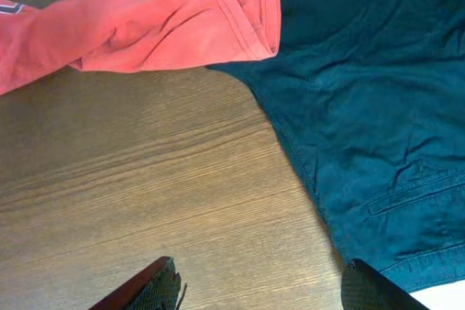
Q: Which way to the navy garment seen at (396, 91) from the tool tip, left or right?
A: Right.
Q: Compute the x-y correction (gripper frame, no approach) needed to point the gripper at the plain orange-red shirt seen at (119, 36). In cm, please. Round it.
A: 16 centimeters left, 6 centimeters up.
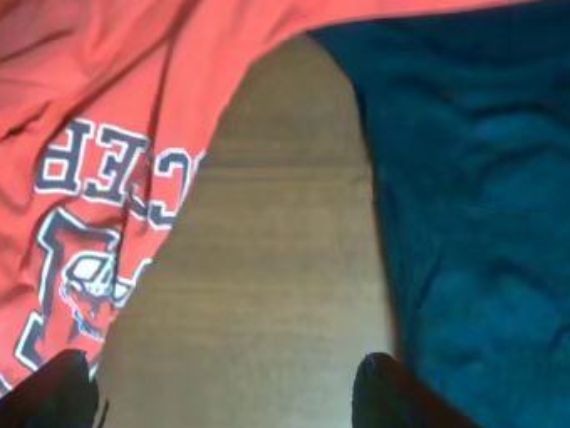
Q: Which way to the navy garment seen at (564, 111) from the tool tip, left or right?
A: Right.
